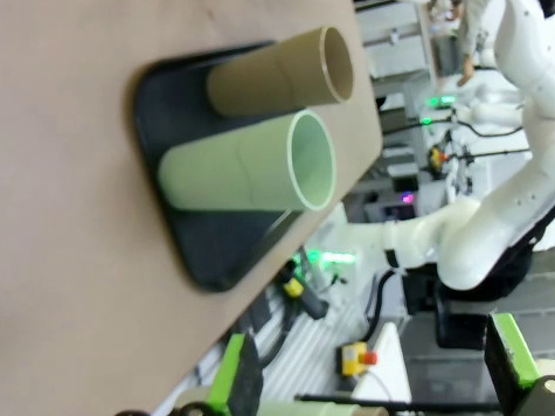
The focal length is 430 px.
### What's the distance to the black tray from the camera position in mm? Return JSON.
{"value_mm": 475}

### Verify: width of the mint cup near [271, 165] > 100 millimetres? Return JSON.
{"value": false}

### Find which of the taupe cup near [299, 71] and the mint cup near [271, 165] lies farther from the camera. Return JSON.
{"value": "taupe cup"}

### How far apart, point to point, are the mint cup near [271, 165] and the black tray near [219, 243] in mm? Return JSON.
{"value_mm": 188}

